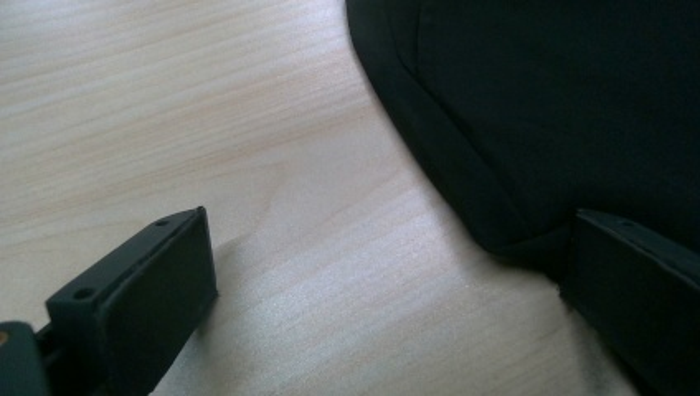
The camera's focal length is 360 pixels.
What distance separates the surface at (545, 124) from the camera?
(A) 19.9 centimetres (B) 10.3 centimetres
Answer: B
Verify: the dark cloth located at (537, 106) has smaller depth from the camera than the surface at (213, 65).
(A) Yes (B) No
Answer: A
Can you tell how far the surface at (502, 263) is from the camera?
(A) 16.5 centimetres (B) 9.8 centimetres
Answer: B
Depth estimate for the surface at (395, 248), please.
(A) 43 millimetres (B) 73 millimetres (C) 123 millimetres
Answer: C
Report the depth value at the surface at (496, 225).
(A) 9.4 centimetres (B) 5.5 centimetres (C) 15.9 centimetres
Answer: A
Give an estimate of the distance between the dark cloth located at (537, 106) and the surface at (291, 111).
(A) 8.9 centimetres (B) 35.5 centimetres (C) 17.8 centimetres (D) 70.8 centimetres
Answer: A
